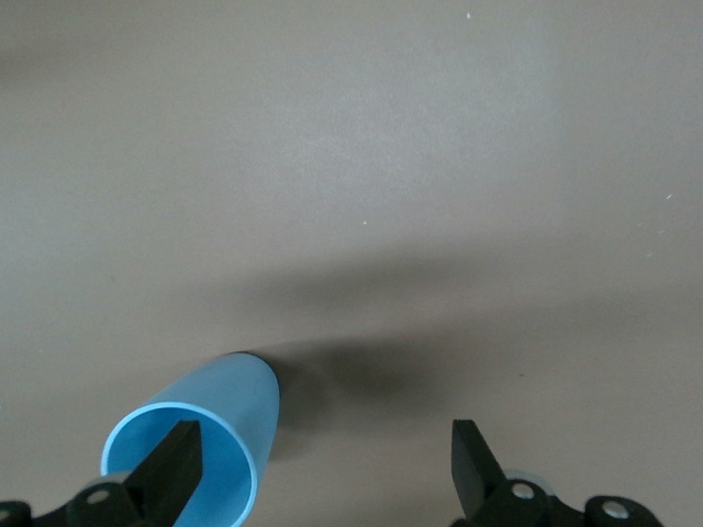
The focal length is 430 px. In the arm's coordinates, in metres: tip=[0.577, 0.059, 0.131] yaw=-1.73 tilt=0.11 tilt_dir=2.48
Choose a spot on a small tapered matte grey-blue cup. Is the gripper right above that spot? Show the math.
Small tapered matte grey-blue cup: pixel (231, 394)
Spot straight below the gripper: (349, 326)
Offset right in the image ≈ -0.059 m
Offset up in the image ≈ -0.013 m
Image right, in the arm's axes = (cos(yaw), sin(yaw)) = (cos(-1.73), sin(-1.73)) = (-0.159, -0.987)
Image up, in the arm's axes = (-sin(yaw), cos(yaw)) = (0.987, -0.159)
Move = offset right × image right + offset up × image up = -0.059 × (-0.159, -0.987) + (-0.013) × (0.987, -0.159) = (-0.003, 0.060) m
Target = tip + move = (0.577, 0.059) + (-0.003, 0.060) = (0.574, 0.119) m
Length of the move = √((-0.003)² + 0.060²) = 0.060 m
Lined up (within 0.02 m)? 0.060 ≥ 0.02, so no
